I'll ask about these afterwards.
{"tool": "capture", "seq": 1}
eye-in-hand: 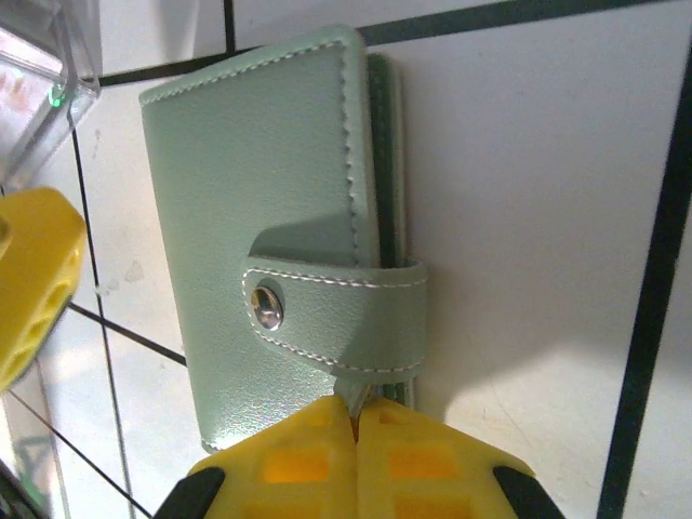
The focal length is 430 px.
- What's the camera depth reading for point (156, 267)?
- It's about 6.2 inches away.
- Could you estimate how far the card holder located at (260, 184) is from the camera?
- Maybe 3.5 inches.
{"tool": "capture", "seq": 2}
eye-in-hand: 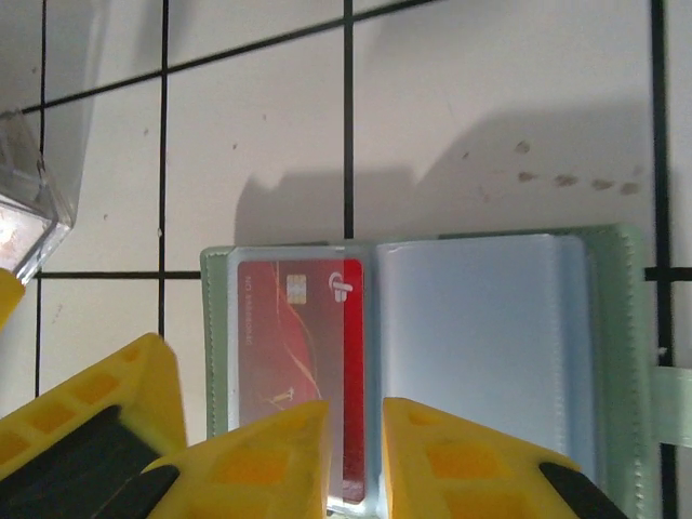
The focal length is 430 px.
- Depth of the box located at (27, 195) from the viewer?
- 9.0 inches, roughly.
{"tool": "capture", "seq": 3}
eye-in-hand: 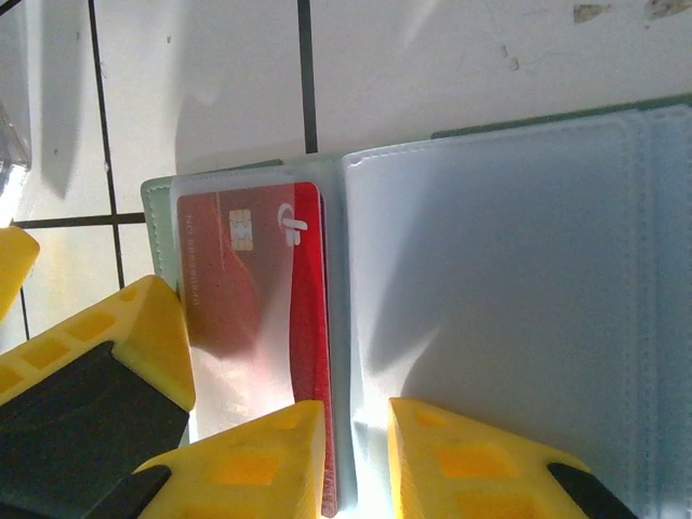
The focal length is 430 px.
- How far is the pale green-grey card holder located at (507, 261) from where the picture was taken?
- That's 3.3 inches.
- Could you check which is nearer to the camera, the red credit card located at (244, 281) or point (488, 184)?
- Point (488, 184) is the nearer one.
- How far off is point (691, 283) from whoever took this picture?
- 2.8 inches, roughly.
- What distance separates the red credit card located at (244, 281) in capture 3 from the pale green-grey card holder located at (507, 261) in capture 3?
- roughly 2.7 inches
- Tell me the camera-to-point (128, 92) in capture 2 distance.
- Roughly 8.6 inches.
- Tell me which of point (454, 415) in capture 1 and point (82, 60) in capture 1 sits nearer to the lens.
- Point (454, 415) in capture 1 is closer to the camera.
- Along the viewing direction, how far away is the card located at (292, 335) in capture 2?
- 6.4 inches.
